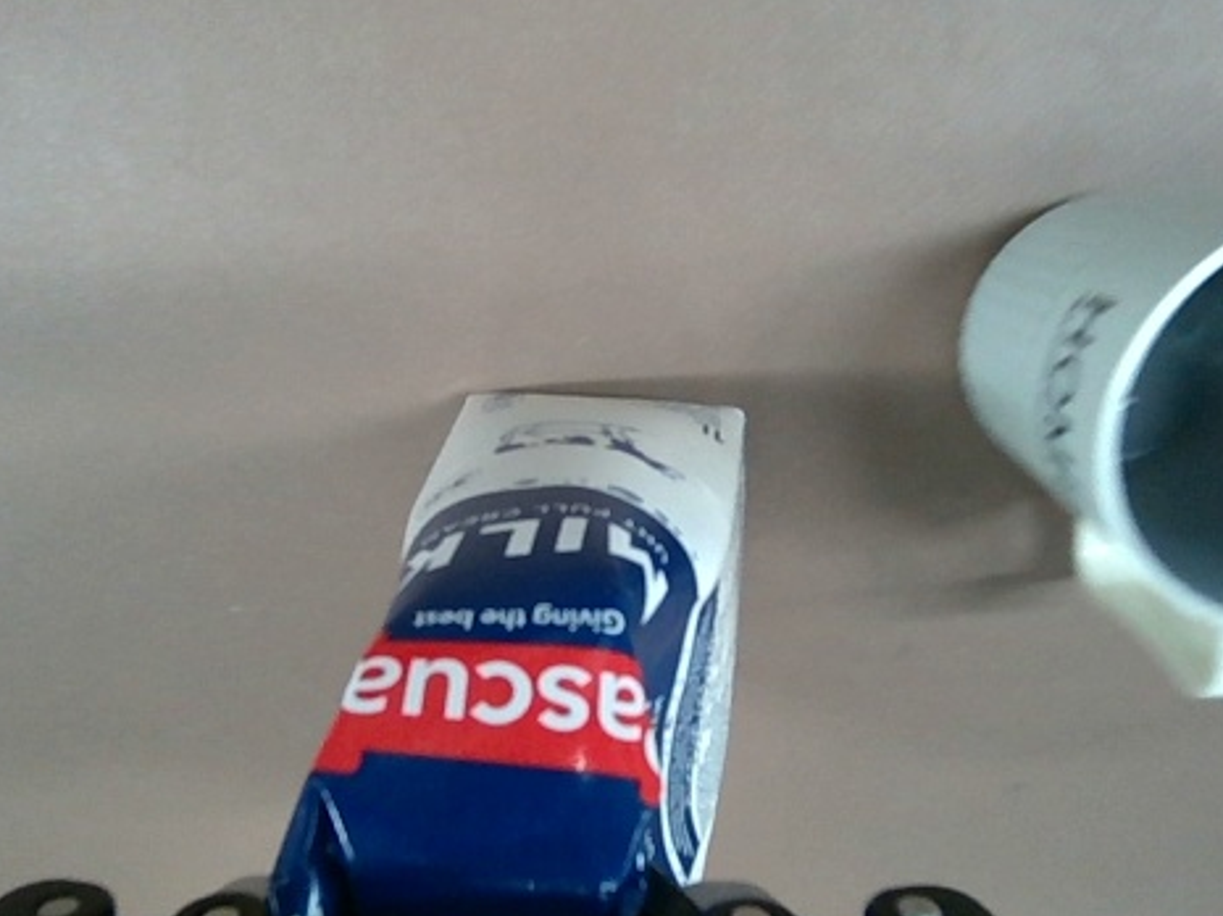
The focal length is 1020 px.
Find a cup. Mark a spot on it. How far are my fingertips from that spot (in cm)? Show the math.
Where the fingertips would meet: pixel (504, 873), depth ~ 16.4 cm
Cup: pixel (1176, 356), depth ~ 26.3 cm
Ahead = object depth - fingertip depth = 26.3 - 16.4 = 9.9 cm
Right of the fingertips ~ 16.8 cm
Down from the fingertips ~ -9.6 cm
Straight-line distance = sqrt(ahead**2 + right**2 + down**2) = sqrt(9.9**2 + 16.8**2 + (-9.6)**2) = 21.7 cm
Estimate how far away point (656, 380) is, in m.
0.284
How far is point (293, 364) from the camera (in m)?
0.291
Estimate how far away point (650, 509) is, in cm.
18.9
